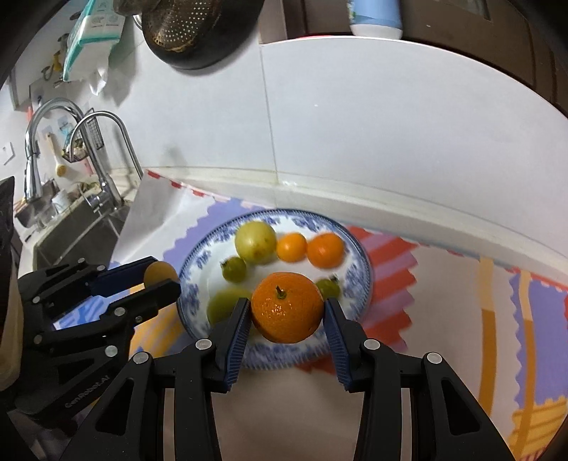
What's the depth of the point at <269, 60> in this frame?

roughly 19.0 centimetres

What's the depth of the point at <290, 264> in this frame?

roughly 25.2 centimetres

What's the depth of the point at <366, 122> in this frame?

roughly 20.2 centimetres

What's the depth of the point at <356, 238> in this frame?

roughly 26.8 centimetres

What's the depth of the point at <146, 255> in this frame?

roughly 29.7 centimetres

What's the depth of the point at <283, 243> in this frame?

roughly 24.4 centimetres

